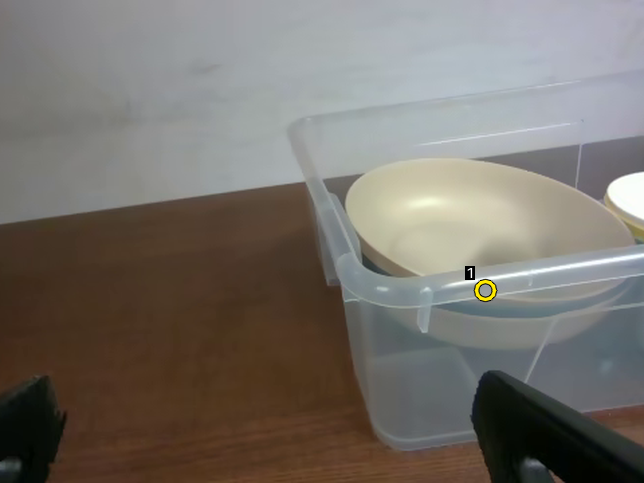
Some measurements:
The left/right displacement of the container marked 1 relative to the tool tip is 9 cm to the right.
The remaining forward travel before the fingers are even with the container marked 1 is 8 cm.
